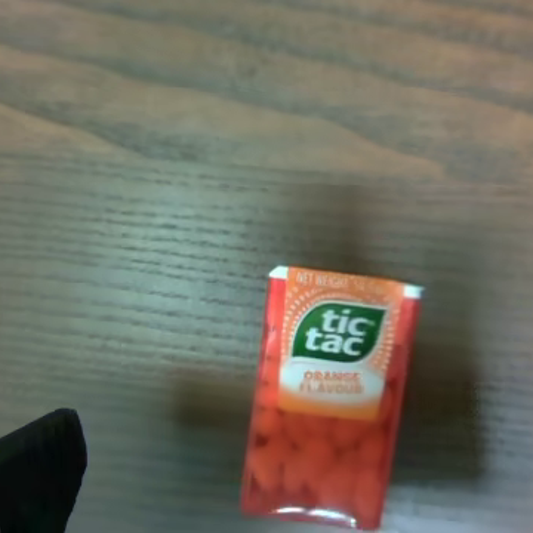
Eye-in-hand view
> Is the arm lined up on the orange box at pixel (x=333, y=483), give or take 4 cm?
yep
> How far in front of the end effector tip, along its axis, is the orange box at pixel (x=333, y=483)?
about 0.9 cm
